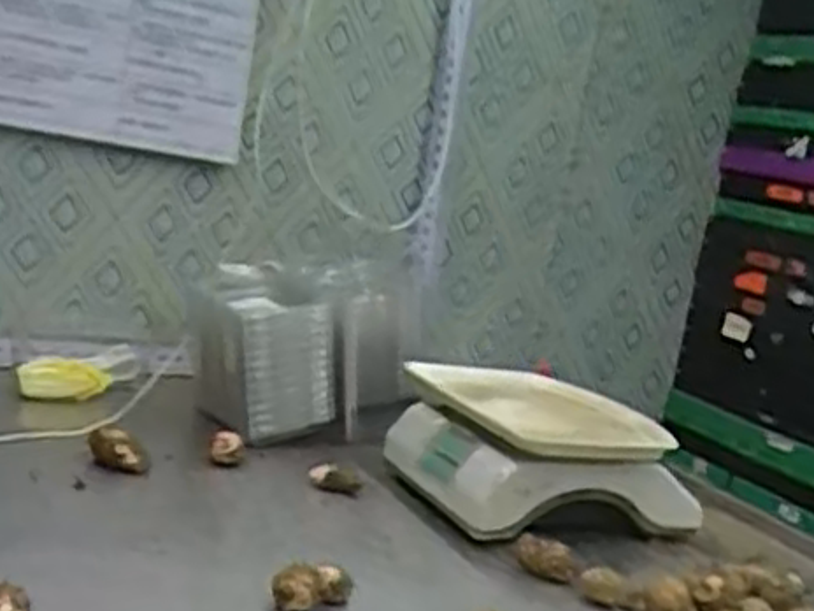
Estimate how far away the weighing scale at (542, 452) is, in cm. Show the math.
Opposite edges: (387, 464), (688, 490)
Real size ≈ 33.7 cm
Size in pixels = sqrt((688 - 387)^2 + (490 - 464)^2) = 302 px
Focal length ≈ 1130 px
Distance = focal length * real size / size in pixels = 1130 * 33.7 / 302 = 126.1 cm
